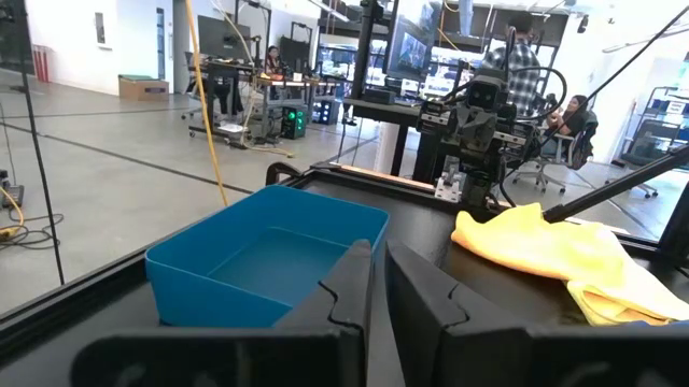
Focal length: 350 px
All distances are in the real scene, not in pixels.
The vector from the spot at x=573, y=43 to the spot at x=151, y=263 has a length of 564 cm.
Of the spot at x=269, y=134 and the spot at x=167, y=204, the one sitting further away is the spot at x=269, y=134.
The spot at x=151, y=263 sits 31 cm from the camera.
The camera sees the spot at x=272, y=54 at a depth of 441 cm.
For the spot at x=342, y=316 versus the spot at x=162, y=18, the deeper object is the spot at x=162, y=18.
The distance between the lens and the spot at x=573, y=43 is 452 cm.
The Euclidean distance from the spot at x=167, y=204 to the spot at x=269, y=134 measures 240 cm.
